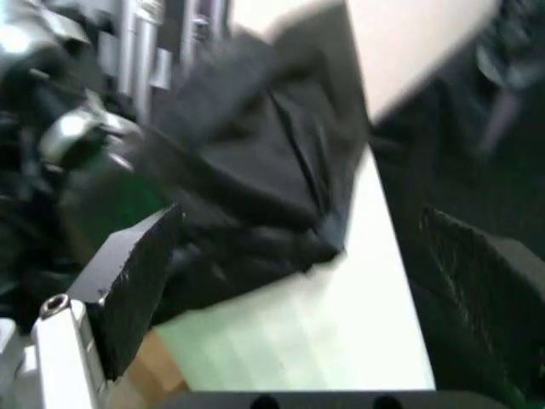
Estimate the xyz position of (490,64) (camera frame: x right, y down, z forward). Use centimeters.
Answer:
(23.0, -11.1, 28.4)

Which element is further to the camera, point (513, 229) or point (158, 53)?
point (158, 53)

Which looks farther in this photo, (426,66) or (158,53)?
(158,53)

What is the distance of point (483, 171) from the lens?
28.6cm

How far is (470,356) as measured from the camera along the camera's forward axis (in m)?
0.29

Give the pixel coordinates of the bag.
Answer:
[255, 170]

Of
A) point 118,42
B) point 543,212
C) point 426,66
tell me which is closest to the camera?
point 543,212

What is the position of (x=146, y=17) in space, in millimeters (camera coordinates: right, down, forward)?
(-433, -499, 965)

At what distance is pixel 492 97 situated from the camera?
0.28 metres

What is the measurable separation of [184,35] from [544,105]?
1.07 meters

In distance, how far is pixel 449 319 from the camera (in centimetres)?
30.4

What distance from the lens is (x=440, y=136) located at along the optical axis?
1.043ft

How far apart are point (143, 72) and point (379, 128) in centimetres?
92.1

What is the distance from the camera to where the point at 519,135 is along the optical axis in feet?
0.87

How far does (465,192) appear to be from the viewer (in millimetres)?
297

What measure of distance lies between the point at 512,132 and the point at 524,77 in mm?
40

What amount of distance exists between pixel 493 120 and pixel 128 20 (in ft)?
3.46

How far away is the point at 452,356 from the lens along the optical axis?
0.987 feet
